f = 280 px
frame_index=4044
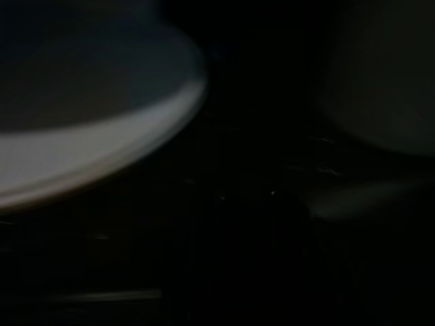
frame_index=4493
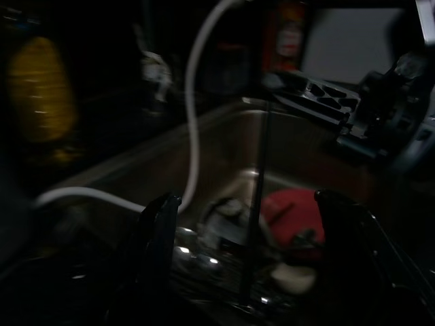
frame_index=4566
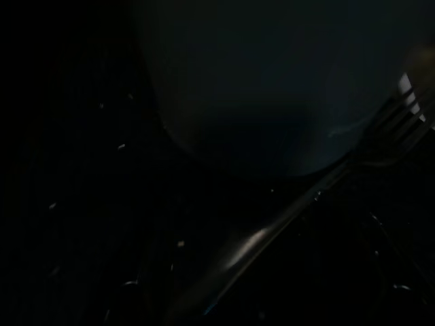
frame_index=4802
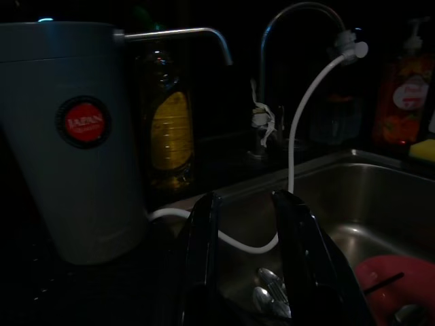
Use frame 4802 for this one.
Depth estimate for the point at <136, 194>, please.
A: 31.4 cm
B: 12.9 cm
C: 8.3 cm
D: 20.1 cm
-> A
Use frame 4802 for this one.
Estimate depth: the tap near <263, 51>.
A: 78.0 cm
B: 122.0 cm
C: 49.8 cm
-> C
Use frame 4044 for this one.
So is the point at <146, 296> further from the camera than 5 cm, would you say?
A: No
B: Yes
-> B
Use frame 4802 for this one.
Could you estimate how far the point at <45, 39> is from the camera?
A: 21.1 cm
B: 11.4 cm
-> A
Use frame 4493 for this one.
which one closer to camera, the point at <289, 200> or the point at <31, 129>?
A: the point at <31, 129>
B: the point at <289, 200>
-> A
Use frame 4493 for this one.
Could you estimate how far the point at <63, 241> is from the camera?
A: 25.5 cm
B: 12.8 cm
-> A
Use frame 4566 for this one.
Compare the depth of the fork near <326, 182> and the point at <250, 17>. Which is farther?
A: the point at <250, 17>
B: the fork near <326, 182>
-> B
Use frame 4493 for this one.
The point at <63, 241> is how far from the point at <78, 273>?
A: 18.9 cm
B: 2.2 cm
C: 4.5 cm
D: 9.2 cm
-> C
